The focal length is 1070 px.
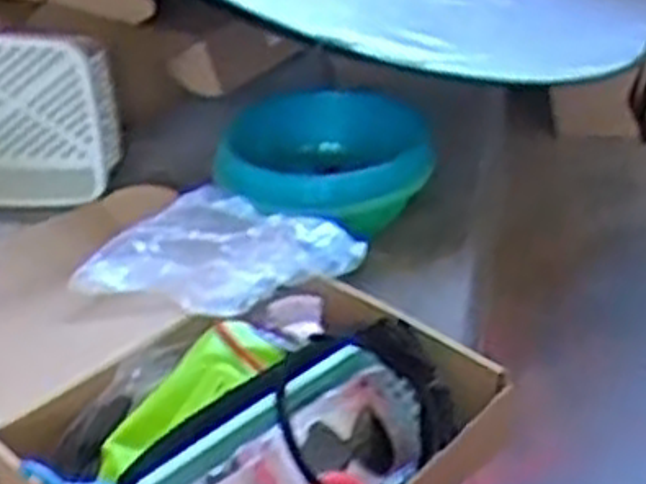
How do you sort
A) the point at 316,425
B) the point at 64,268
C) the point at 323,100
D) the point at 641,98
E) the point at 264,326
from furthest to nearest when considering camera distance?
1. the point at 641,98
2. the point at 323,100
3. the point at 64,268
4. the point at 264,326
5. the point at 316,425

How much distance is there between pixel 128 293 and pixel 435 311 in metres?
0.36

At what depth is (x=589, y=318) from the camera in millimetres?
1476

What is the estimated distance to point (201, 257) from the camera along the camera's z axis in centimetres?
100.8

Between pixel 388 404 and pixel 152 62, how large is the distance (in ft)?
2.70

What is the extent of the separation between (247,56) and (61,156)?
281 millimetres

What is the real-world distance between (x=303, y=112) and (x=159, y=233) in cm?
35.1

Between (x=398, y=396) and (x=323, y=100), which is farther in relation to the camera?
(x=323, y=100)

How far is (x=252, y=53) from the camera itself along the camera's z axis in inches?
57.25

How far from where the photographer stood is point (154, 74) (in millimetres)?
1553

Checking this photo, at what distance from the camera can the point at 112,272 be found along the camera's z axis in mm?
1021

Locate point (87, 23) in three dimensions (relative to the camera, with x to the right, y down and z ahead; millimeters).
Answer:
(-346, -319, 1605)

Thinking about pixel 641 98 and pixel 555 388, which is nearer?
pixel 555 388

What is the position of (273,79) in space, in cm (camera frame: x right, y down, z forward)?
(-6.6, -21.9, 146.5)

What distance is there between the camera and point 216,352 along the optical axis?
35.23 inches

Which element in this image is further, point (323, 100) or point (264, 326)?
point (323, 100)

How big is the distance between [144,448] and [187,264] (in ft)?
0.74

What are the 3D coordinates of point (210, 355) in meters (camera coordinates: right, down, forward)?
(-0.094, 0.095, 0.893)

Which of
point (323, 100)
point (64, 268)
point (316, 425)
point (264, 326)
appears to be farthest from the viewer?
point (323, 100)

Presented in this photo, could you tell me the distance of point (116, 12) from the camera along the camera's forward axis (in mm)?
1571

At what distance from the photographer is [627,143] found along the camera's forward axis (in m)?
1.84

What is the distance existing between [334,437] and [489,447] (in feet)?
0.41

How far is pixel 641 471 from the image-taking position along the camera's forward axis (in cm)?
115.8
